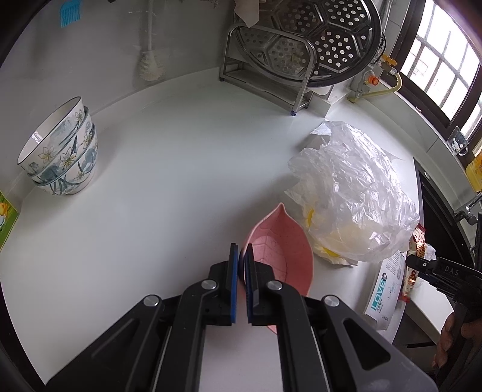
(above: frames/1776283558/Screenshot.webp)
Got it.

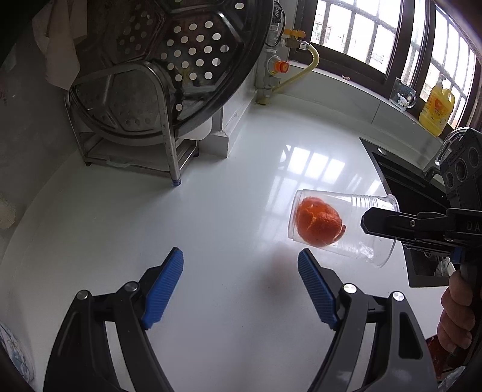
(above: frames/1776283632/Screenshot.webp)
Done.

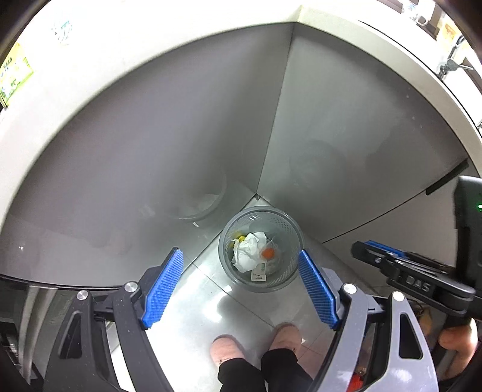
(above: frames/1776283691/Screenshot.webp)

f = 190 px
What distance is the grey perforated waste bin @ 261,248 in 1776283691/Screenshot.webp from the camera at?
70.9 centimetres
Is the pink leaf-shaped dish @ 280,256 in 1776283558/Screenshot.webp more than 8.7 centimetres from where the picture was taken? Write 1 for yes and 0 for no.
1
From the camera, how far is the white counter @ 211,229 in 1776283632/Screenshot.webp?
21.0 centimetres
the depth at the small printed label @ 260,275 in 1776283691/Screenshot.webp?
63.1 centimetres
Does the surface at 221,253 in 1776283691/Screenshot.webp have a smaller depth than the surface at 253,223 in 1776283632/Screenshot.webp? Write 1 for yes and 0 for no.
0
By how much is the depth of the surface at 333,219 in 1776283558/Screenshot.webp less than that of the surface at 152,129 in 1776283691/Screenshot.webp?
2.6 centimetres
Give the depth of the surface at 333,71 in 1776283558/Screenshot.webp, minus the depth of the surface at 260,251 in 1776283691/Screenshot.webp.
-45.6 centimetres
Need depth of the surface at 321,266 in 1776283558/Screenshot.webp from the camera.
18.9 centimetres
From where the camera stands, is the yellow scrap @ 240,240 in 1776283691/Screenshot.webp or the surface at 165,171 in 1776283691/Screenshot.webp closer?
the surface at 165,171 in 1776283691/Screenshot.webp
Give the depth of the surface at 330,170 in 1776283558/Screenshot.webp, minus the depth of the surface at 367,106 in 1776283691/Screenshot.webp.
-7.5 centimetres
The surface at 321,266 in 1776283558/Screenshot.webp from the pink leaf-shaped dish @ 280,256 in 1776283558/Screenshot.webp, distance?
8.7 centimetres
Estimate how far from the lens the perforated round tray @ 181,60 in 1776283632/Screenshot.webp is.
14.0 centimetres
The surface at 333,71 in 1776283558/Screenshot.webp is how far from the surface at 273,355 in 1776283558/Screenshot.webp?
42.8 centimetres
